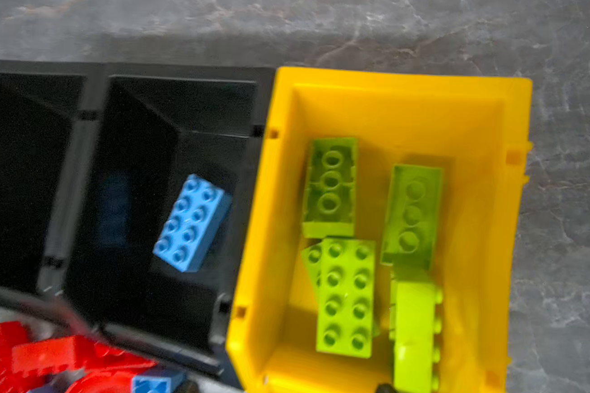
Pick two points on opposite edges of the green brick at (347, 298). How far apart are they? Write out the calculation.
Actual span ≈ 3.2 cm
Endpoints: (318, 297), (373, 299)
Apparent span = √((373 − 318)² + (299 − 297)²) = 55 px
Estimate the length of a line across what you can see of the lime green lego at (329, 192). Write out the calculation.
Actual span ≈ 6.4 cm
Endpoints: (327, 236), (332, 139)
Apparent span = √((332 − 327)² + (236 − 139)²) = 97 px
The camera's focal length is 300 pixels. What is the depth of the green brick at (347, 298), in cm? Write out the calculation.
Distance from the camera = focal length × actual span / apparent span = 300 × 3.2 / 55 = 17.5 cm
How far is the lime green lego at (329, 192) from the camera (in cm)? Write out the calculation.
Distance from the camera = focal length × actual span / apparent span = 300 × 6.4 / 97 = 19.8 cm
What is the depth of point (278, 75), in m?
0.16
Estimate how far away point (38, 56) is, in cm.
32.5
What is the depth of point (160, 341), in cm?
19.9
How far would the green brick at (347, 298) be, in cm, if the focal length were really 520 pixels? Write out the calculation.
Distance from the camera = focal length × actual span / apparent span = 520 × 3.2 / 55 = 30.3 cm
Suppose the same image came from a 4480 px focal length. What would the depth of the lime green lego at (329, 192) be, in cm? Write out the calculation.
Distance from the camera = focal length × actual span / apparent span = 4480 × 6.4 / 97 = 295.6 cm
